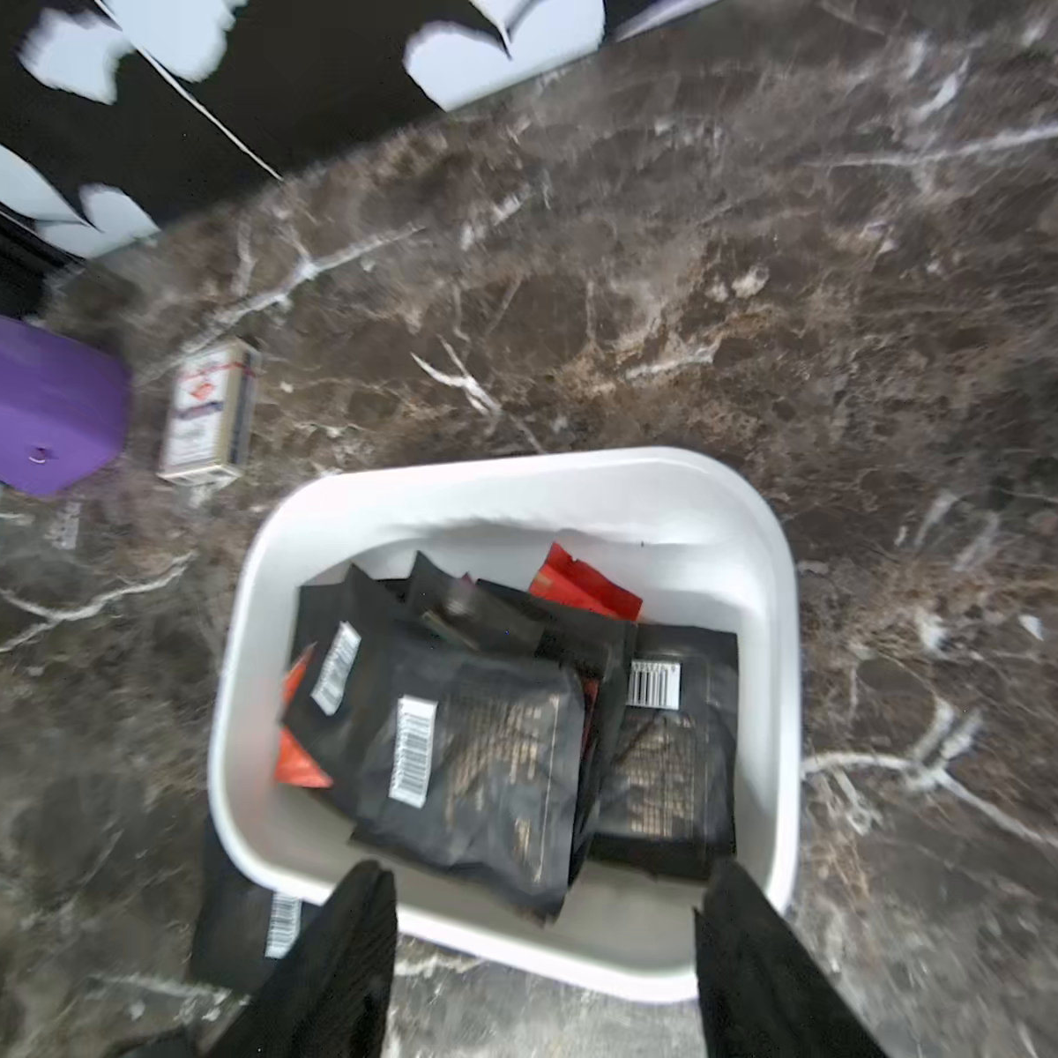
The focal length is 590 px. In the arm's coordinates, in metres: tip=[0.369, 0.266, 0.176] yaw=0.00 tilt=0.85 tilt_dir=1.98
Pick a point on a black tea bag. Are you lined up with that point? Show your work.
Black tea bag: pixel (666, 799)
Where the gripper would land if lowered vertically: (702, 795)
Offset right in the image ≈ -0.014 m
Offset up in the image ≈ -0.002 m
Image right, in the arm's axes = (cos(yaw), sin(yaw)) = (cos(0.00), sin(0.00)) = (1.000, 0.000)
Image up, in the arm's axes = (-sin(yaw), cos(yaw)) = (0.000, 1.000)
Move = offset right * image right + offset up * image up = -0.014 * (1.000, 0.000) + (-0.002) * (0.000, 1.000) = (-0.014, -0.002) m
Target = tip + move = (0.369, 0.266) + (-0.014, -0.002) = (0.355, 0.264) m
Distance to move = sqrt((-0.014)^2 + (-0.002)^2) = 0.014 m
Lined up (within 0.02 m)? 0.014 < 0.02, so yes
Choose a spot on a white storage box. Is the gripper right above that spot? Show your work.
White storage box: pixel (660, 516)
Where the gripper would land if lowered vertically: (702, 795)
Offset right in the image ≈ -0.009 m
Offset up in the image ≈ 0.102 m
Image right, in the arm's axes = (cos(yaw), sin(yaw)) = (cos(0.00), sin(0.00)) = (1.000, 0.000)
Image up, in the arm's axes = (-sin(yaw), cos(yaw)) = (0.000, 1.000)
Move = offset right * image right + offset up * image up = -0.009 * (1.000, 0.000) + 0.102 * (0.000, 1.000) = (-0.009, 0.102) m
Target = tip + move = (0.369, 0.266) + (-0.009, 0.102) = (0.360, 0.368) m
Distance to move = sqrt((-0.009)^2 + 0.102^2) = 0.102 m
Lined up (within 0.02 m)? 0.102 >= 0.02, so no
